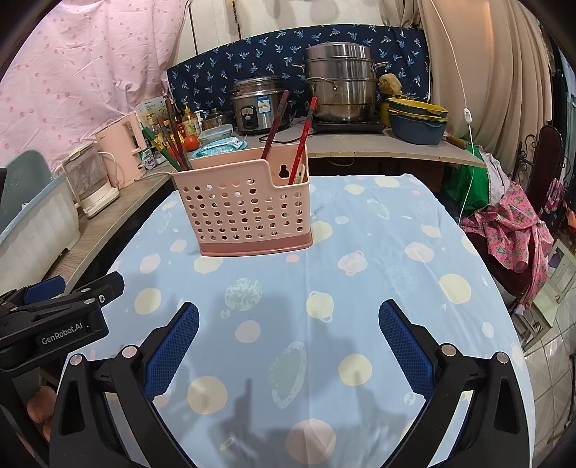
farther of the pink perforated utensil basket at pixel [248, 209] and the rice cooker at pixel [257, 104]: the rice cooker
sensor-to-blue dotted tablecloth at pixel [360, 288] distance: 27cm
the spot at pixel [444, 266] range from camera: 27cm
viewer distance to the spot at pixel [125, 117]: 51cm
the spot at pixel [349, 397] camera depth: 17cm
